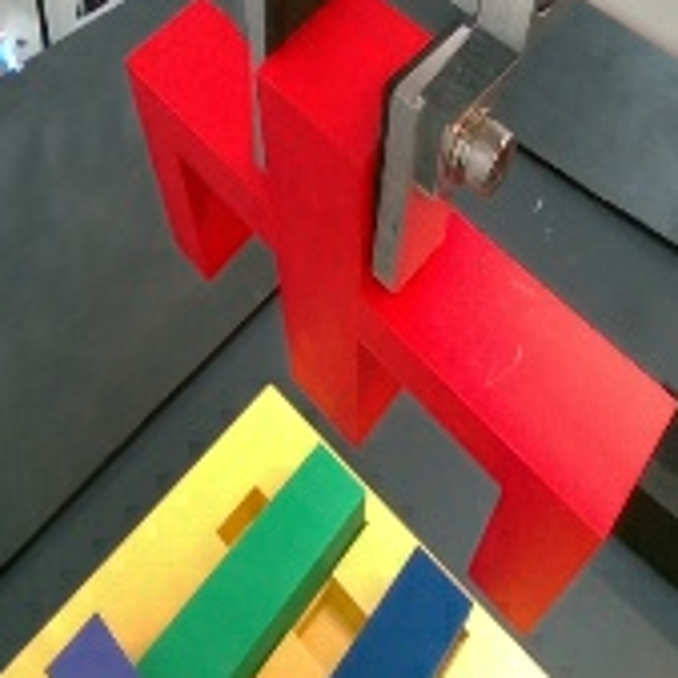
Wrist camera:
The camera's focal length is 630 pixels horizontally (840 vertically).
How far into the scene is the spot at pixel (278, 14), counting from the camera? About 13.0 centimeters.
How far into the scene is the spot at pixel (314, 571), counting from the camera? About 34.4 centimeters.
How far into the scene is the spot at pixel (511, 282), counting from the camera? About 15.0 centimeters.
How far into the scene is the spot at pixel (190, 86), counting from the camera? About 17.7 centimeters.
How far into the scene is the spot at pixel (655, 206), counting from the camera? About 58.2 centimeters.
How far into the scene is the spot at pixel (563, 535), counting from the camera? About 13.8 centimeters.
